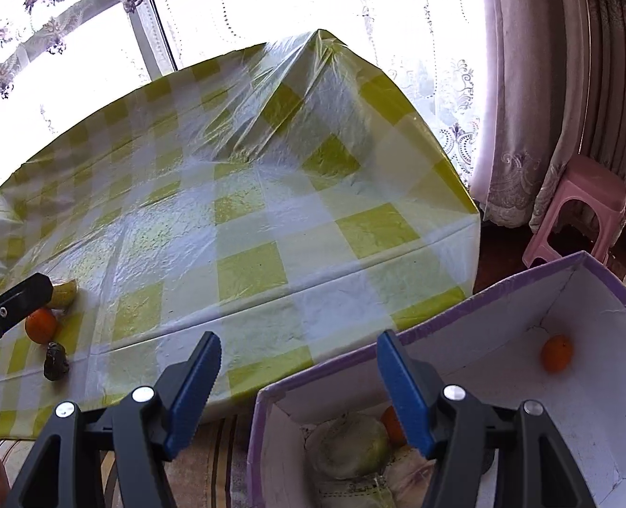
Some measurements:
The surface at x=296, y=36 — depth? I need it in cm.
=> 35.3 centimetres
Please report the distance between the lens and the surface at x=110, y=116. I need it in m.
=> 0.485 metres
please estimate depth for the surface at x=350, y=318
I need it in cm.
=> 18.8 centimetres
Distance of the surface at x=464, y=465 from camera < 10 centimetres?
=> yes
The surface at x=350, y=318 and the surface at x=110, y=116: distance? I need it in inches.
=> 26.2 inches
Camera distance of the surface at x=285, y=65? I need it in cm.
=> 34.1 centimetres
